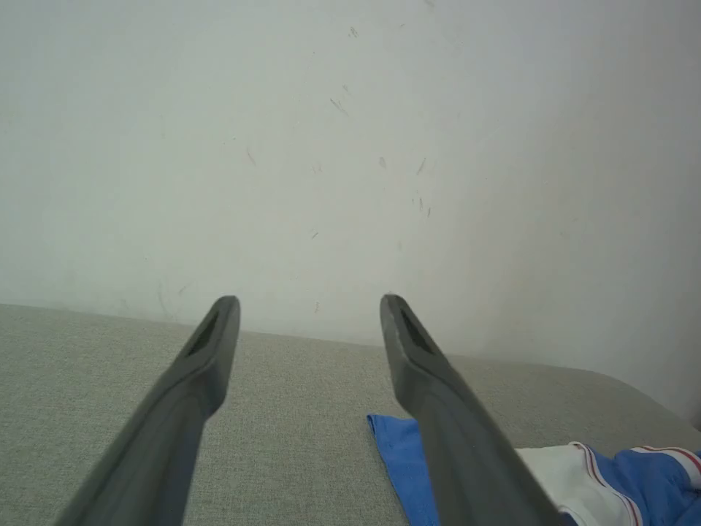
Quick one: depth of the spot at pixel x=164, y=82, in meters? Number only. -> 0.466
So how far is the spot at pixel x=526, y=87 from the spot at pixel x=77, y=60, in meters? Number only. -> 0.628
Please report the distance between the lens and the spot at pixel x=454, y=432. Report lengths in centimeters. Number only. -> 6.5
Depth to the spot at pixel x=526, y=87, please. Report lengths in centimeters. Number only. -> 55.2
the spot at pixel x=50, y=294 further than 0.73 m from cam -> No
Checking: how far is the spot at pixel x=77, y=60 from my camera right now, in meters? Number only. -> 0.439
